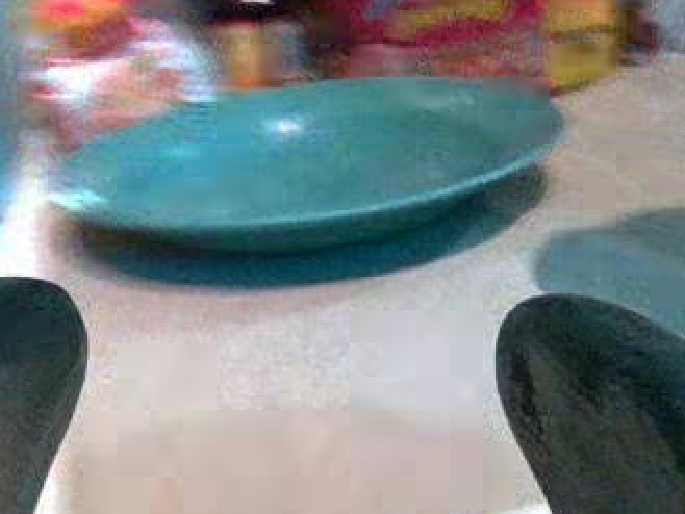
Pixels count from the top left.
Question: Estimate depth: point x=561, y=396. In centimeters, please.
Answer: about 9.4 cm

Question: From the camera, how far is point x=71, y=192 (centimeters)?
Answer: about 35.6 cm

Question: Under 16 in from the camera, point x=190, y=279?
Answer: yes

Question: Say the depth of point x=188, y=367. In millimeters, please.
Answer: about 259 mm

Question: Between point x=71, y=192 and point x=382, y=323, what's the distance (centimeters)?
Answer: about 16.1 cm

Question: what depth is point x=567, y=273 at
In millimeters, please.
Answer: about 293 mm

